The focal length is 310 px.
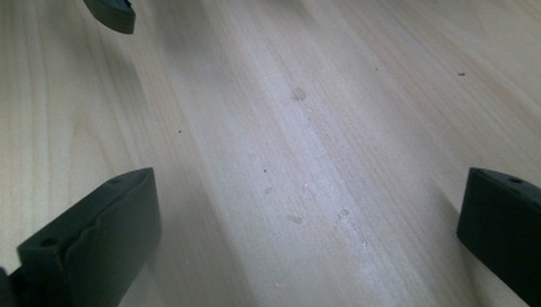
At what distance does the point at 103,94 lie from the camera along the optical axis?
0.123 meters

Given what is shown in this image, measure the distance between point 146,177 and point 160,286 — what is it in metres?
0.035

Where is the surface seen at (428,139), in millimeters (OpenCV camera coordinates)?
(57, -5, 109)

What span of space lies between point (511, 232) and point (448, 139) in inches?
2.00

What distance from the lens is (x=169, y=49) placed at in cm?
13.3

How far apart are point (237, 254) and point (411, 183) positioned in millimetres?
61

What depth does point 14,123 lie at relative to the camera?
0.119m

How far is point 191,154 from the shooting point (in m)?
0.110

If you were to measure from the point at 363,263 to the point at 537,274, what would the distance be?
42mm

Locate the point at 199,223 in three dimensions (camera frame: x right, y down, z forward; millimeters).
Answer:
(-22, 22, 98)

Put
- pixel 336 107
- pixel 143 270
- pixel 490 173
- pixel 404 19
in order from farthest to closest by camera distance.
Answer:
1. pixel 404 19
2. pixel 336 107
3. pixel 143 270
4. pixel 490 173

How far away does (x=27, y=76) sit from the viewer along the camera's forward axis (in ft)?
0.424

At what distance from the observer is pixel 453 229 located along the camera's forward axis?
94 millimetres

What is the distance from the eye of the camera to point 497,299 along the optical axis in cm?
8.5

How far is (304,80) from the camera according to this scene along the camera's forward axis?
0.405ft

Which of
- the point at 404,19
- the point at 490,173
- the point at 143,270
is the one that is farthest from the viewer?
the point at 404,19

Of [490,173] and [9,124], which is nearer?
[490,173]

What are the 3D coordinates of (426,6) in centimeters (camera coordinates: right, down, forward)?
(7.2, -6.8, 14.1)

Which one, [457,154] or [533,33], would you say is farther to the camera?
[533,33]

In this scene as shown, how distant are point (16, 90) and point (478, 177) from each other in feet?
0.534

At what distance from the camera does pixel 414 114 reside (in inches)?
4.50

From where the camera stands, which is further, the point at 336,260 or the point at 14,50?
the point at 14,50

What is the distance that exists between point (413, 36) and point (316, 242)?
0.325 ft
